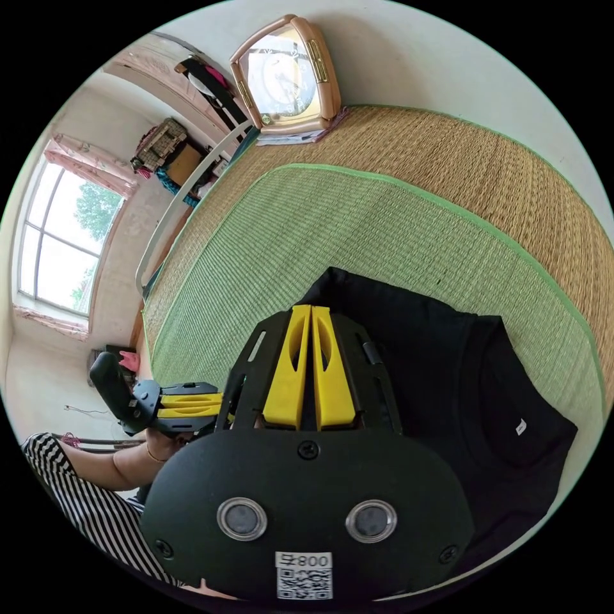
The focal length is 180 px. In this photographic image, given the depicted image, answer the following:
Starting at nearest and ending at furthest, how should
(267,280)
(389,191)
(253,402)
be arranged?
(253,402), (389,191), (267,280)

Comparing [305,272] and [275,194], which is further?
[275,194]

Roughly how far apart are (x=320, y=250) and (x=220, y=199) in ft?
1.429

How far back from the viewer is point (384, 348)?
0.159 meters

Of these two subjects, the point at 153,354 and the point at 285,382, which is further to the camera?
the point at 153,354

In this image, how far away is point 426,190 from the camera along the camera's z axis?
167 mm

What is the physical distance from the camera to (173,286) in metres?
0.446

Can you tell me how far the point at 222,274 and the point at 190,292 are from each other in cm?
13.0

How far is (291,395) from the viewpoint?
2.60 inches

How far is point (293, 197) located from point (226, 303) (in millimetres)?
217

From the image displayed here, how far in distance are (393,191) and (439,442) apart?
28.7 centimetres

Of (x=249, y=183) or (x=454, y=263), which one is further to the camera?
(x=249, y=183)

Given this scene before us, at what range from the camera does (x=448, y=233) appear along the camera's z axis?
0.148 metres

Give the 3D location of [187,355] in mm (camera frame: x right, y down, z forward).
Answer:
(-260, 95, 326)

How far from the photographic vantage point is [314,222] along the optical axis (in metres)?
0.238

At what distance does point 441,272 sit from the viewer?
0.147 metres

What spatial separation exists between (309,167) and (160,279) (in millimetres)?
635

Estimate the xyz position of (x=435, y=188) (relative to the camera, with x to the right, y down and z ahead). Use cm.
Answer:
(16.1, -15.5, 16.2)

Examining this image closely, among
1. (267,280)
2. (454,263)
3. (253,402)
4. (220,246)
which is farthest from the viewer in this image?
(220,246)

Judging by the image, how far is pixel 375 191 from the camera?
199mm

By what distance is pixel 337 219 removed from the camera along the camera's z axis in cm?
22.0

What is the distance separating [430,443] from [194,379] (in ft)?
1.269

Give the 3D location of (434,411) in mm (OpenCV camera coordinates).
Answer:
(114, 90, 124)
